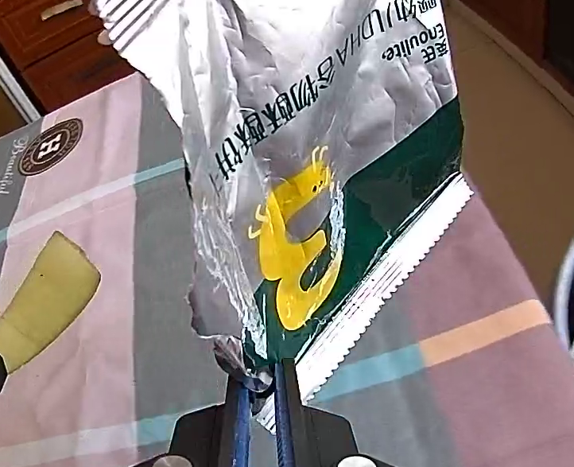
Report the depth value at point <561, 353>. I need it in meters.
0.211 m
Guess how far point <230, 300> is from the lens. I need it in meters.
0.103 m
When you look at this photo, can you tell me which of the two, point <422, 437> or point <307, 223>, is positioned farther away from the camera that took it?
Point <422, 437>
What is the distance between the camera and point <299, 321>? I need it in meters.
0.123 m
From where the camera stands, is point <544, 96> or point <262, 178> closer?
Point <262, 178>
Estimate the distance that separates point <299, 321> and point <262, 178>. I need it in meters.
0.040 m
